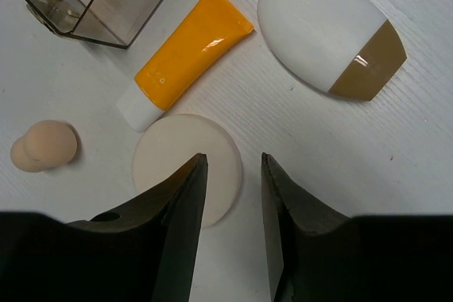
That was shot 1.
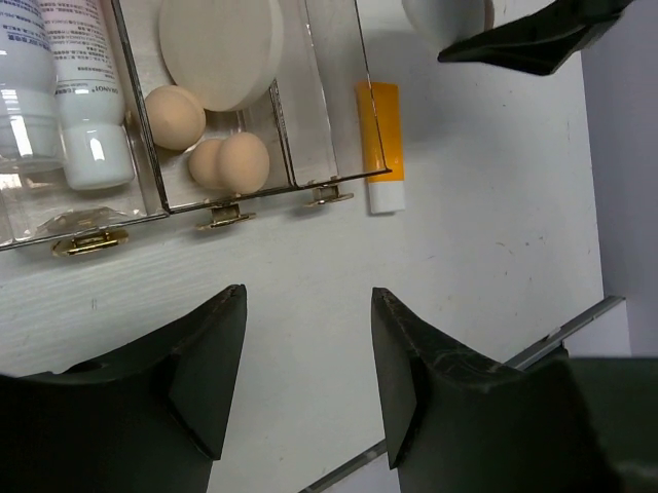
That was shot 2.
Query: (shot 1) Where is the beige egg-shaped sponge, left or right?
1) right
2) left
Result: 2
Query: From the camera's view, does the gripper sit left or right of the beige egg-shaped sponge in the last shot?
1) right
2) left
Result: 1
